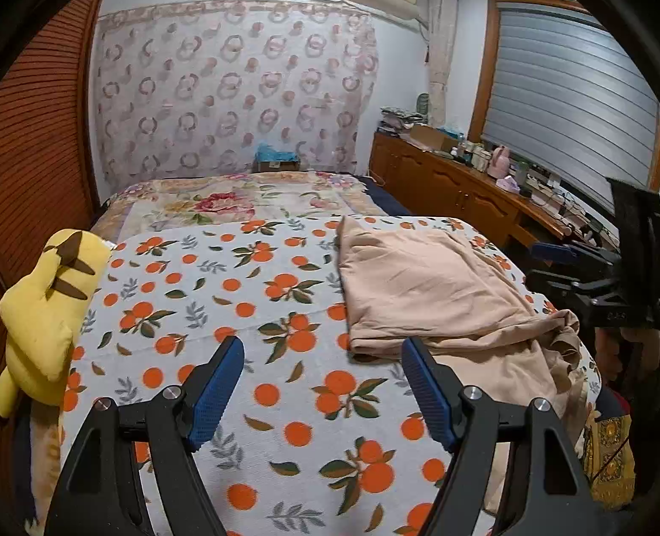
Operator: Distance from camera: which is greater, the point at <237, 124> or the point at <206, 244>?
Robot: point at <237, 124>
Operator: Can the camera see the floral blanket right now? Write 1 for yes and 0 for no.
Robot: 1
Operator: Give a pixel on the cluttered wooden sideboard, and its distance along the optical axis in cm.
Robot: <455, 185>, 139 centimetres
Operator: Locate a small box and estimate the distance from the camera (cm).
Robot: <278, 158>, 174 centimetres
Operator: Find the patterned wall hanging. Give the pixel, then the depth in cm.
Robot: <226, 92>, 142 centimetres
